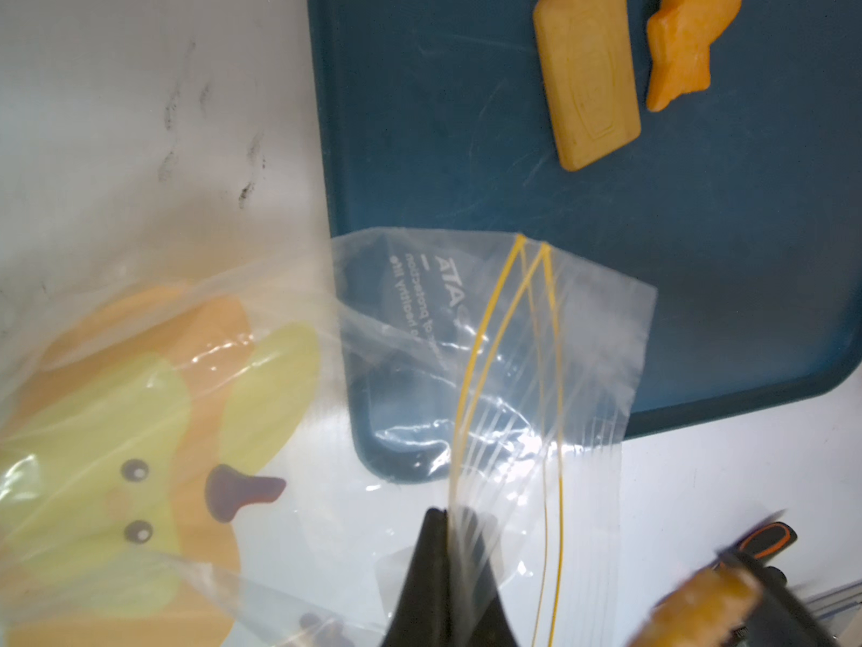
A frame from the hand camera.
Moving forward 0.067 m along where it's aimed, does the hand stay short of the rectangular yellow cookie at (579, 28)?
Options: Yes | No
Yes
In which direction and by how much should the end effector translate sideways to align with the rectangular yellow cookie?
Options: right: 0.047 m | left: 0.047 m
right: 0.047 m
up or down in the cam view to aim at the rectangular yellow cookie
Options: down | up
up
